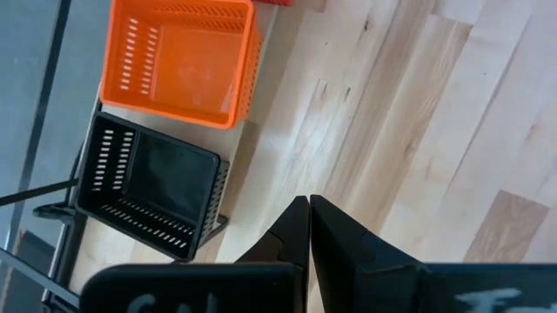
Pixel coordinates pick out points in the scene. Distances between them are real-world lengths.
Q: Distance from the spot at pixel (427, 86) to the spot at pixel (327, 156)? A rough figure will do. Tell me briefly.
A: ~131 mm
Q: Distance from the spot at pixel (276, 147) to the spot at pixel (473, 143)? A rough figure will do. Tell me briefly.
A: ~215 mm
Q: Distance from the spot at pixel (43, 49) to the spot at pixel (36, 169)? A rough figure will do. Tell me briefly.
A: ~726 mm
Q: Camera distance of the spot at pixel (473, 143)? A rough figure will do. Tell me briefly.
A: Approximately 292 mm.
